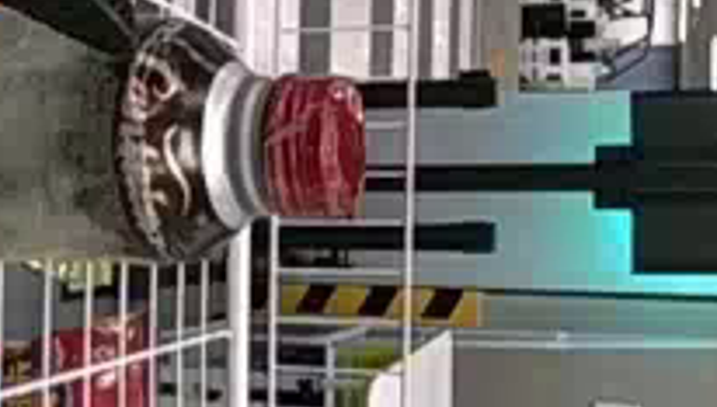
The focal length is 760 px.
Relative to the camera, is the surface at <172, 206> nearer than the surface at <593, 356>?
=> yep
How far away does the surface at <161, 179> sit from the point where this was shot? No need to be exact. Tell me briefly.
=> That's 187 mm.
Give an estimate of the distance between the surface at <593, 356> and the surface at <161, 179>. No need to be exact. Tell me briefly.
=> ~1943 mm
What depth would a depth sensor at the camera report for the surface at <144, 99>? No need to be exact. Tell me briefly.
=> About 184 mm from the camera.
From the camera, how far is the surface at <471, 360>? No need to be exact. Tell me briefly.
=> Roughly 2068 mm from the viewpoint.
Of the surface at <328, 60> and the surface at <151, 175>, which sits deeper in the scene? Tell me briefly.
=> The surface at <328, 60>, I'd say.
